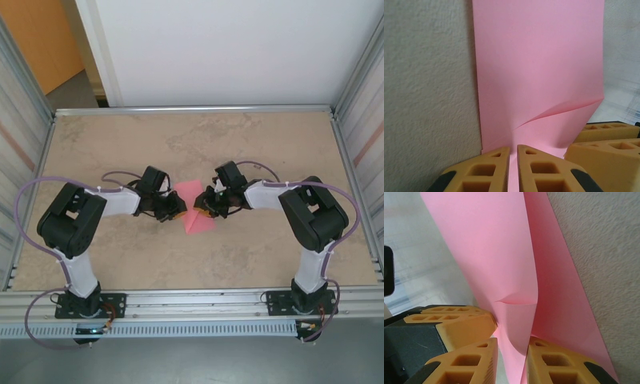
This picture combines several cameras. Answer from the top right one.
Need depth of the paper at (540, 72) from the camera.
A. 0.048 m
B. 0.157 m
C. 0.027 m
D. 0.087 m
D
Compare the depth of point (548, 72) and point (463, 155). Which is farther?
A. point (463, 155)
B. point (548, 72)
B
please estimate depth for point (578, 72)
A. 0.171 m
B. 0.118 m
C. 0.081 m
B
does point (476, 89) sit further than 0.1 m away from the lens
A. Yes
B. No
B
